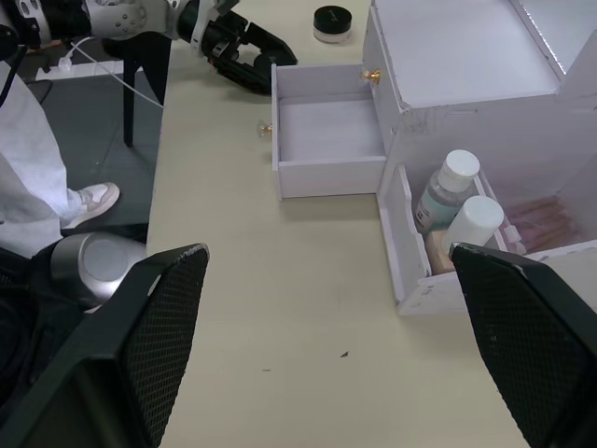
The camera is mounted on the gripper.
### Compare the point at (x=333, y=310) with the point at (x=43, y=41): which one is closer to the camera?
It looks like the point at (x=333, y=310) is nearer.

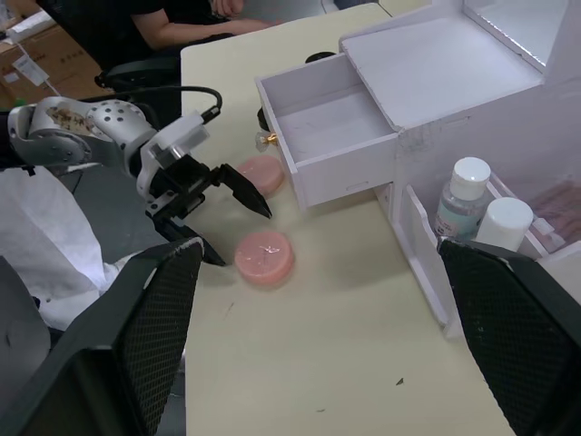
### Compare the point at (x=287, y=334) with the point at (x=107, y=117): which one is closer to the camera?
It looks like the point at (x=287, y=334) is nearer.

